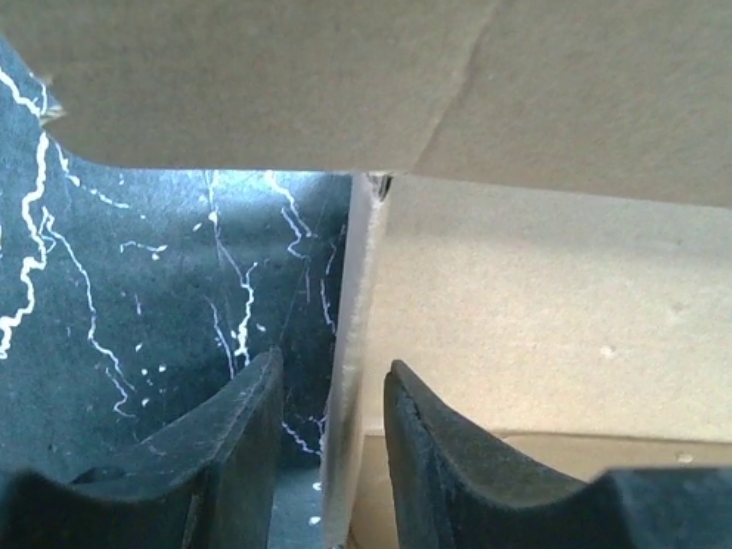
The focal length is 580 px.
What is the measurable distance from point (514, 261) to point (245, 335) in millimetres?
84

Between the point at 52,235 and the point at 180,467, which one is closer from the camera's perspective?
the point at 180,467

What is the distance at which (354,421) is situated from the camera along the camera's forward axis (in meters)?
0.155

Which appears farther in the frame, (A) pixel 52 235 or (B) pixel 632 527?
(A) pixel 52 235

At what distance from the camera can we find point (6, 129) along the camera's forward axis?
0.158 meters

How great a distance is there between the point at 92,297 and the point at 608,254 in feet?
0.504

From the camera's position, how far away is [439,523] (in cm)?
7.2

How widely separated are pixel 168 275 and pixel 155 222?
16 mm

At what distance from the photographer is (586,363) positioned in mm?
182

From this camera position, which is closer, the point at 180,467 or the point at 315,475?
the point at 180,467

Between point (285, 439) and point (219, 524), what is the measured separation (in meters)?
0.110

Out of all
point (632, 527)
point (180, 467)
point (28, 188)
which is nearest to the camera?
point (632, 527)

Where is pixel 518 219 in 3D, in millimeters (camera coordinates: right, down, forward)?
(45, -16, 173)

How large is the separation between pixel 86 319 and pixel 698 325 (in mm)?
187

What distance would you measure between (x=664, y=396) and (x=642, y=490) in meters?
0.175

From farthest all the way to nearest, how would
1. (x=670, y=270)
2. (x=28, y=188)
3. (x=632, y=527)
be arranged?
(x=670, y=270) → (x=28, y=188) → (x=632, y=527)

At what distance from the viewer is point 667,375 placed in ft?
0.611

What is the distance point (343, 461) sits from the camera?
0.156m

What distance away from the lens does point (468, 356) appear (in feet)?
0.583

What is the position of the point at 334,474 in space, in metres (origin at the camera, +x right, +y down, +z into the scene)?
(-0.009, 0.056, 0.159)

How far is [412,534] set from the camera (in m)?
0.092

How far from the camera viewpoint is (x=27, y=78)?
0.519 feet

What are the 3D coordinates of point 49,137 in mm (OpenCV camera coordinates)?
(-90, -39, 160)
